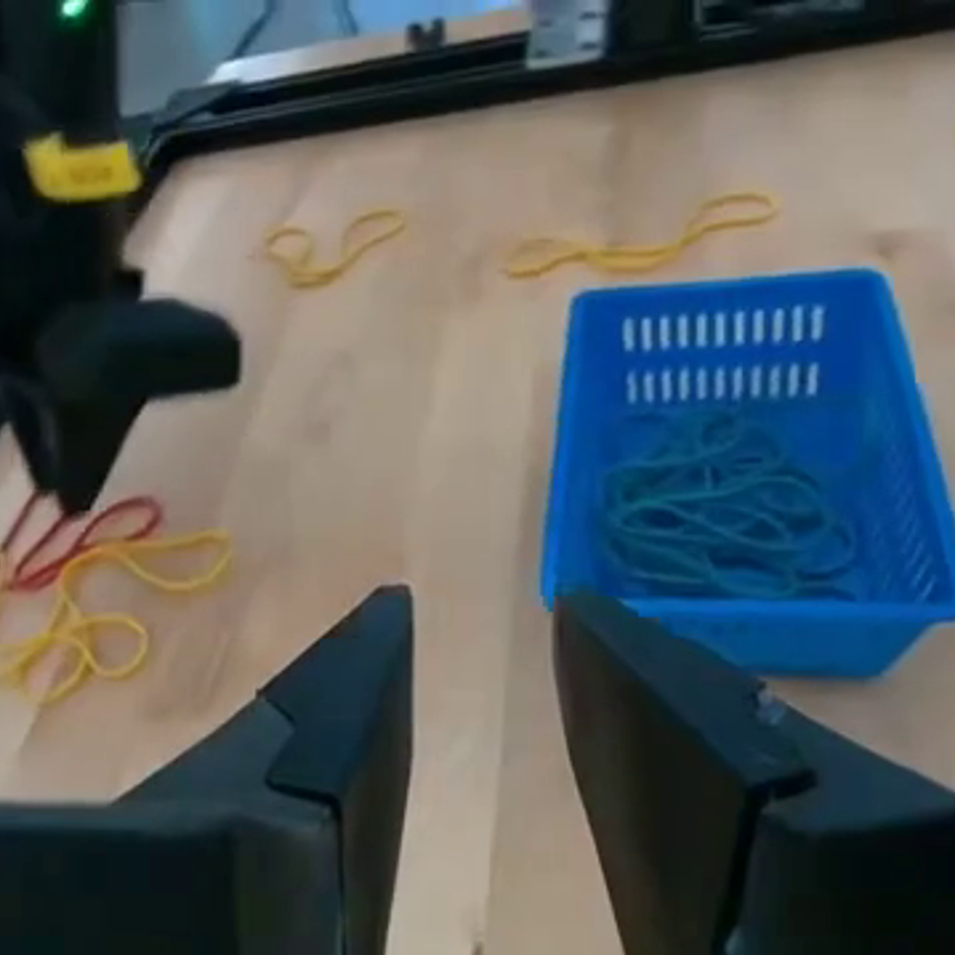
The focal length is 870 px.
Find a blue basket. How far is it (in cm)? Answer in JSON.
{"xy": [772, 347], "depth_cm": 33.5}
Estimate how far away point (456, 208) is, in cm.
52.3
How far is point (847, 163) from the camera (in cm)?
45.5
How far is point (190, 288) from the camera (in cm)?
53.6
